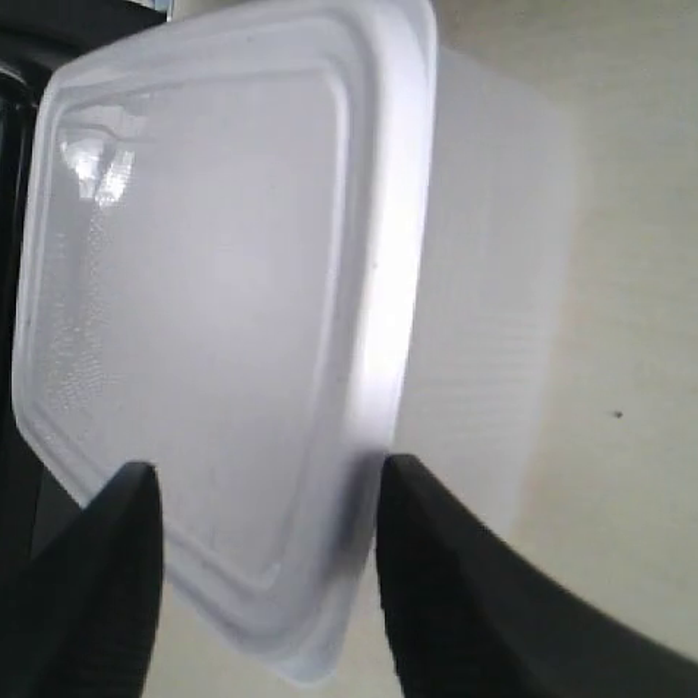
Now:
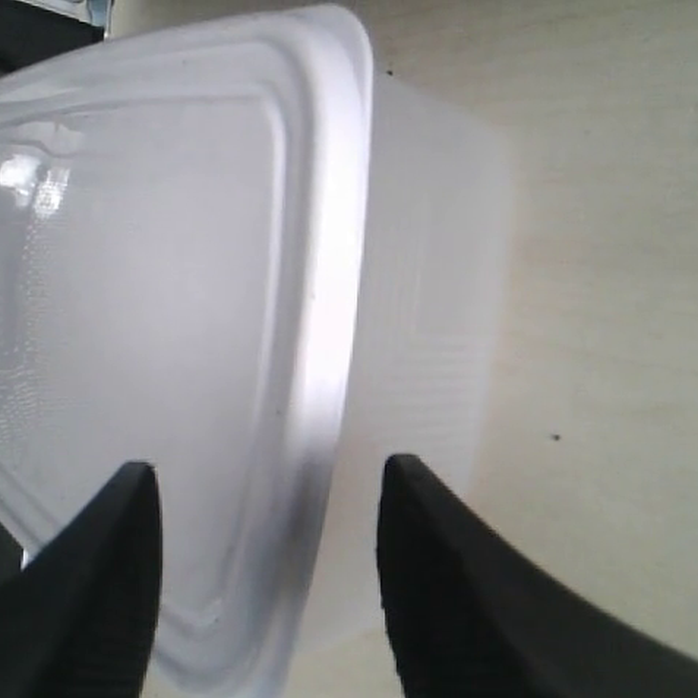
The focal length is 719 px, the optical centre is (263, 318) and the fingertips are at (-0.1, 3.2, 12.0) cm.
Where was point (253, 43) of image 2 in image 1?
[319, 18]
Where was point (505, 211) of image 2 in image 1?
[567, 188]
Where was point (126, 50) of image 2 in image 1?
[192, 29]
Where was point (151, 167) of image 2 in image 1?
[214, 143]
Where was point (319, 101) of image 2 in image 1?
[383, 73]
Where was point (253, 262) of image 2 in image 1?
[315, 233]
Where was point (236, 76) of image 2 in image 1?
[300, 51]
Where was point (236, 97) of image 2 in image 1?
[300, 71]
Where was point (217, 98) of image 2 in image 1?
[281, 74]
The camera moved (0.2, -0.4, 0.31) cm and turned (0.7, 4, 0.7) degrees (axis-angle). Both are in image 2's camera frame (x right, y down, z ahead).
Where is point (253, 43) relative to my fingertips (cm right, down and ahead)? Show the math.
In image 1: (319, 18)
Lens distortion: small
Corrected for the turn = (319, 18) rotated by (-0.7, -4, -0.7) degrees = (265, 29)
Parallax in y = 29 − 43 = -14 px
Pixels from centre = 29 − 318 = -289 px
Depth = (focal length × move down − pixels from centre × move ahead) / parallax = (719 × (-0.4) − (-289) × 0.31) / (-14) = (-287.6 − (-89.59)) / (-14) = -198.01 / (-14) = 14.1 cm
Right of the camera = (x − centre x) × depth / focal length = (253 − 263) × 14.1 / 719 = -0.2 cm
Down from the camera = (y − centre y) × depth / focal length = (43 − 318) × 14.1 / 719 = -5.4 cm
From the fingertips = (right, down, depth) − fingertips = (-0.2, -5.4, 14.1) − (-0.1, 3.2, 12.0) = (-0.1, -8.6, 2.1) cm
Between the fingers? no
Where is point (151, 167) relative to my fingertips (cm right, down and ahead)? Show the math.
In image 1: (214, 143)
Lens distortion: small
Corrected for the turn = (214, 143) rotated by (-0.7, -4, -0.7) degrees = (161, 152)
Parallax in y = 152 − 167 = -15 px
Pixels from centre = 152 − 318 = -166 px
Depth = (focal length × move down − pixels from centre × move ahead) / parallax = (719 × (-0.4) − (-166) × 0.31) / (-15) = (-287.6 − (-51.46)) / (-15) = -236.14 / (-15) = 15.7 cm
Right of the camera = (x − centre x) × depth / focal length = (151 − 263) × 15.7 / 719 = -2.4 cm
Down from the camera = (y − centre y) × depth / focal length = (167 − 318) × 15.7 / 719 = -3.3 cm
From the fingertips = (right, down, depth) − fingertips = (-2.4, -3.3, 15.7) − (-0.1, 3.2, 12.0) = (-2.3, -6.5, 3.7) cm
Between the fingers? no
